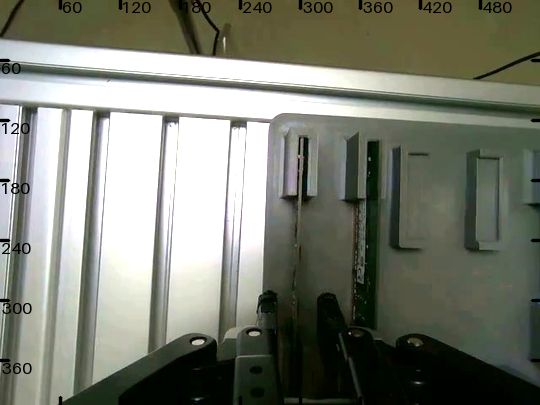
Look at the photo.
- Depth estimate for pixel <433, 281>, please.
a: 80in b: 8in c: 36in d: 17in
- b
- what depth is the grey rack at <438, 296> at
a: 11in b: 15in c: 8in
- c
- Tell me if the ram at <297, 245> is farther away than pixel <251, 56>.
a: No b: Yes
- a
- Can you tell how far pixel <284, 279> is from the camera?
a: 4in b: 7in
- b
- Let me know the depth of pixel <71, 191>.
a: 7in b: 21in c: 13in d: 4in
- a
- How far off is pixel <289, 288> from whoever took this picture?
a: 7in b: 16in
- a
